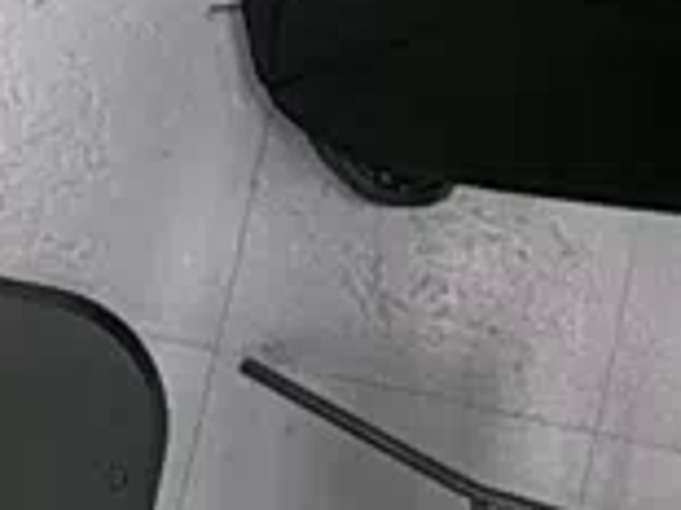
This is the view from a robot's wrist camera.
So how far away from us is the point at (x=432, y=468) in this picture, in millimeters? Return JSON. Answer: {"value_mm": 672}
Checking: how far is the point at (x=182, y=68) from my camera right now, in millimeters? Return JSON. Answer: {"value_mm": 738}
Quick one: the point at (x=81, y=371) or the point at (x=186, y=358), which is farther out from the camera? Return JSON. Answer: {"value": "point at (x=186, y=358)"}
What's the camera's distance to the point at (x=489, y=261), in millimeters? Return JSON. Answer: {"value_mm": 852}
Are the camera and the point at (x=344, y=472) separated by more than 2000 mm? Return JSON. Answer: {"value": false}
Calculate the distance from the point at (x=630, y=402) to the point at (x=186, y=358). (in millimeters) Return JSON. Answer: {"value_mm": 419}
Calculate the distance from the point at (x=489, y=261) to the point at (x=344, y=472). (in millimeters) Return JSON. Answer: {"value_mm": 221}
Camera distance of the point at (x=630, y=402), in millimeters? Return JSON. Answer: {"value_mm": 912}
